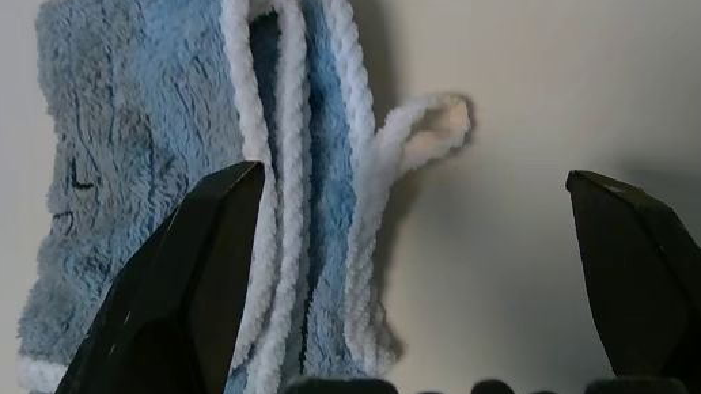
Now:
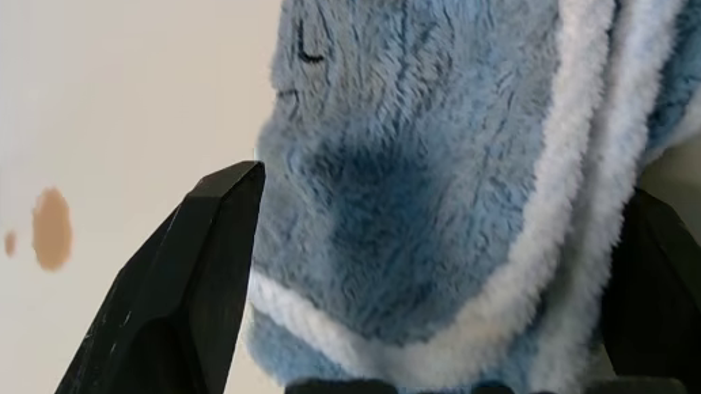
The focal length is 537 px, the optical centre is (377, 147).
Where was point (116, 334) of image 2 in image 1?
on the gripper
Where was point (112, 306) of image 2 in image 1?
on the gripper
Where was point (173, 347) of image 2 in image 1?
on the gripper
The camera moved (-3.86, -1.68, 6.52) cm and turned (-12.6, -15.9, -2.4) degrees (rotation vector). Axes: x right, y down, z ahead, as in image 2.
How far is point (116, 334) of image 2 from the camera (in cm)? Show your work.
In image 1: it moves with the camera, so can't triangulate
Depth ≈ 7.2 cm
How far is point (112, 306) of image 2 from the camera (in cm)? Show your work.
In image 1: it moves with the camera, so can't triangulate
Depth ≈ 7.6 cm
